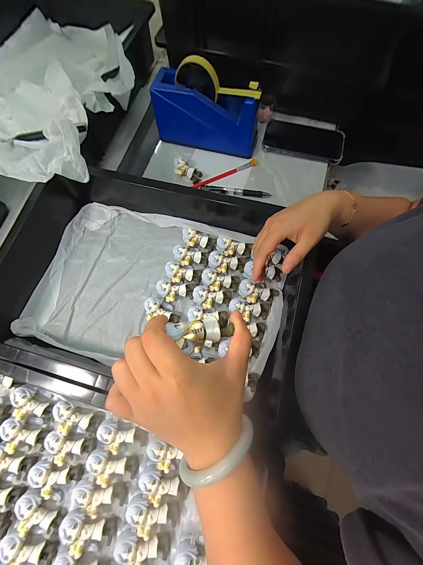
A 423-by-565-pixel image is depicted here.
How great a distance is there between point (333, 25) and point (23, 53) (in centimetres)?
59.8

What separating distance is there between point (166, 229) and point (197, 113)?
219 millimetres

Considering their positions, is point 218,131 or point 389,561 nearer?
point 389,561

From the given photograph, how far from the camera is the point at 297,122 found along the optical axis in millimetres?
511

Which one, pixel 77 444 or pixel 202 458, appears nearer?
pixel 202 458

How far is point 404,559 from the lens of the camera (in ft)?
0.425

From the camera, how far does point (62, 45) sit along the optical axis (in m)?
0.525

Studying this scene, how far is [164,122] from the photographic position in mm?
460

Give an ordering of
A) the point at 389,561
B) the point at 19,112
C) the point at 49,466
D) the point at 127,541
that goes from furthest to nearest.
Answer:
the point at 19,112 → the point at 49,466 → the point at 127,541 → the point at 389,561

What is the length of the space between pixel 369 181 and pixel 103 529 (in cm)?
92.6

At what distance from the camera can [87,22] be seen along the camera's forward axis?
21.84 inches

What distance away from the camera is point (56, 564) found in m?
0.216

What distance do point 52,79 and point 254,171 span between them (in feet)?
1.296

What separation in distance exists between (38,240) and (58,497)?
511 millimetres

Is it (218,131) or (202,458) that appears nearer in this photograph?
(202,458)

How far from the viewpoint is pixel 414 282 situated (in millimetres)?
188

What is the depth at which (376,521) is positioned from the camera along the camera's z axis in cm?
16.1

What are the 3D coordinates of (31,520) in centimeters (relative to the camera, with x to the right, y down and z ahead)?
(-21.7, 28.7, 23.5)

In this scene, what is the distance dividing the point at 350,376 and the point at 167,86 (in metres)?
0.517

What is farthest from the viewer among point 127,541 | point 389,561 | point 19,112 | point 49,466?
point 19,112

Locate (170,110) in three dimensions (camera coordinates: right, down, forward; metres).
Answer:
(-0.079, -0.318, 0.437)

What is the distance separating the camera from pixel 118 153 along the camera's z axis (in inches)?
19.59

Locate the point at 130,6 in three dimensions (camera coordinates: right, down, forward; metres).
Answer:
(-0.161, -0.538, 0.474)
